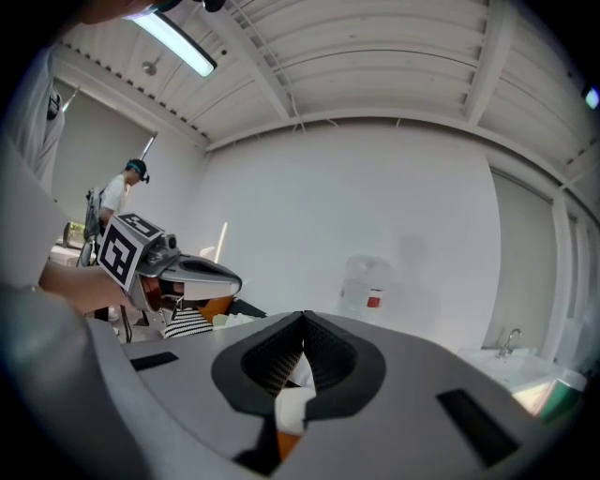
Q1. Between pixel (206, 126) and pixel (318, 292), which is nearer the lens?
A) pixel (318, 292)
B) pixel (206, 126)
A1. A

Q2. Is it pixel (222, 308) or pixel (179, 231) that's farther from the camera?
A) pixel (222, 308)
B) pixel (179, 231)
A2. B

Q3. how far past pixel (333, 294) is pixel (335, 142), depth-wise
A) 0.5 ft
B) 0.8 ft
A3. B

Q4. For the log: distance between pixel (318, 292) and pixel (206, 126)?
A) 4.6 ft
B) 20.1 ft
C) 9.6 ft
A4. C

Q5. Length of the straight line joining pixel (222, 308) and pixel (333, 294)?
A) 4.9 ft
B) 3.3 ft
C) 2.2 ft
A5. B

